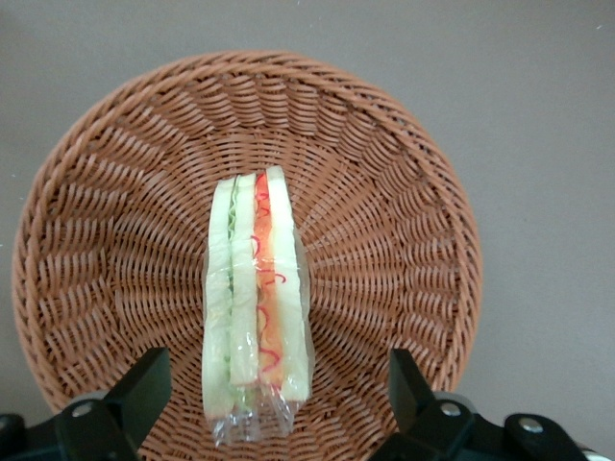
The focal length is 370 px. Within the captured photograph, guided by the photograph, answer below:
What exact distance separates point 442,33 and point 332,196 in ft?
0.50

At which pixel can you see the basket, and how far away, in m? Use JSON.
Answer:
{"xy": [384, 230], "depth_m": 0.278}

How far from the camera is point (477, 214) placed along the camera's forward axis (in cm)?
29.5

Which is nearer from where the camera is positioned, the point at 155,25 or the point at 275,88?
the point at 275,88

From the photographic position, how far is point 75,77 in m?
0.27

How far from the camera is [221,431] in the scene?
160 mm

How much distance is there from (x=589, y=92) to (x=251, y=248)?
0.963 ft

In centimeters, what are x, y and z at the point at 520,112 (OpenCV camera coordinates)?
(16.5, -9.6, 29.1)

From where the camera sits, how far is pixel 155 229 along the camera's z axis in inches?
10.57

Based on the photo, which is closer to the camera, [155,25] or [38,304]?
[38,304]

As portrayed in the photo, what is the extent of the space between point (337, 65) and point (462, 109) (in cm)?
10.3

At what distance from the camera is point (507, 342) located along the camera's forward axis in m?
0.30

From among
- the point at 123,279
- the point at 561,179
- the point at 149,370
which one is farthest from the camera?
the point at 561,179

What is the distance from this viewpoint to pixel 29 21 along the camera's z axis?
26.6cm

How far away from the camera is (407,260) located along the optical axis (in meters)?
0.28

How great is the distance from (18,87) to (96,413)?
0.898ft

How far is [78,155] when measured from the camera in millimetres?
223

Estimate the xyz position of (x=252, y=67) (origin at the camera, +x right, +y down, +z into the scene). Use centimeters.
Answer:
(-3.4, -10.0, 22.1)
